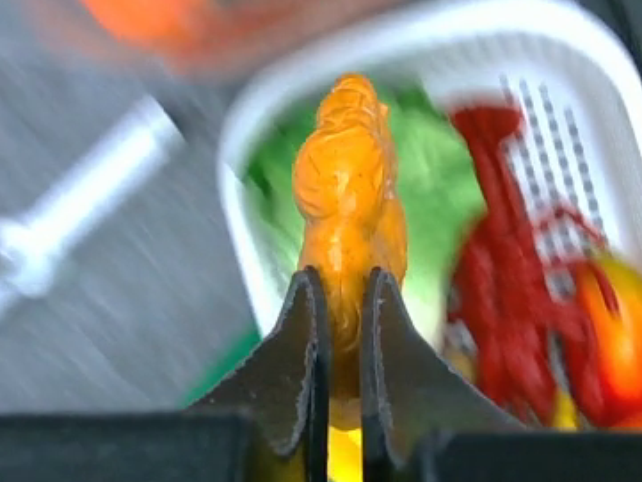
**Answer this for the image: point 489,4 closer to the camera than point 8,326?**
Yes.

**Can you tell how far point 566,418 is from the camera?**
399 mm.

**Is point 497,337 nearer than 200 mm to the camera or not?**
No.

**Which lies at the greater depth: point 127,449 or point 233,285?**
Point 233,285.

